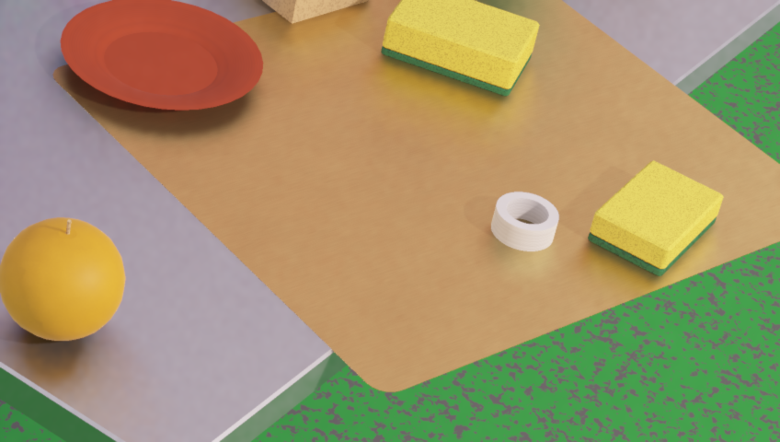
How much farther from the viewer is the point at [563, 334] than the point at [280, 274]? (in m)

1.56

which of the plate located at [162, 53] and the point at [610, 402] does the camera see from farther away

point at [610, 402]

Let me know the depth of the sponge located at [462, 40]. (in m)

1.79

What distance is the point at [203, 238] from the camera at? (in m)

1.58

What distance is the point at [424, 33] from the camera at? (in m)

1.80

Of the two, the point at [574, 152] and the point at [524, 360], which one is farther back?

point at [524, 360]

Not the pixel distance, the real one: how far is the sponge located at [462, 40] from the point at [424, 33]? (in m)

0.03

